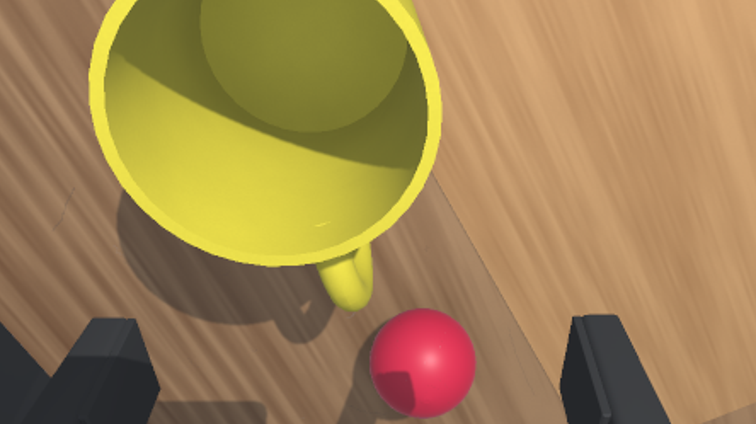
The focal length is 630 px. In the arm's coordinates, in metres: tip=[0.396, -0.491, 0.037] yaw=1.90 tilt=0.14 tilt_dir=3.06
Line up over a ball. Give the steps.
Ball: pixel (423, 363)
Going straight down, the gripper lands at: (360, 235)
Offset right in the picture ≈ 0.019 m
Offset up in the picture ≈ -0.085 m
Picture right, in the arm's axes = (cos(yaw), sin(yaw)) = (cos(1.90), sin(1.90)) = (-0.323, 0.946)
Picture up, in the arm's axes = (-sin(yaw), cos(yaw)) = (-0.946, -0.323)
Move = offset right × picture right + offset up × picture up = 0.019 × (-0.323, 0.946) + (-0.085) × (-0.946, -0.323) = (0.074, 0.045) m
Goal = tip + move = (0.396, -0.491) + (0.074, 0.045) = (0.470, -0.446) m
Distance to move = √(0.074² + 0.045²) = 0.087 m
Lined up to begin with (within 0.02 m)? 0.087 ≥ 0.02, so no
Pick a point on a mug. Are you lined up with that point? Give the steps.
Mug: pixel (271, 96)
Going straight down, the gripper lands at: (360, 235)
Offset right in the picture ≈ -0.032 m
Offset up in the picture ≈ 0.009 m
Picture right, in the arm's axes = (cos(yaw), sin(yaw)) = (cos(1.90), sin(1.90)) = (-0.323, 0.946)
Picture up, in the arm's axes = (-sin(yaw), cos(yaw)) = (-0.946, -0.323)
Move = offset right × picture right + offset up × picture up = -0.032 × (-0.323, 0.946) + 0.009 × (-0.946, -0.323) = (0.002, -0.033) m
Goal = tip + move = (0.396, -0.491) + (0.002, -0.033) = (0.398, -0.524) m
Distance to move = √(0.002² + (-0.033)²) = 0.033 m
Lined up (within 0.02 m)? 0.033 ≥ 0.02, so no
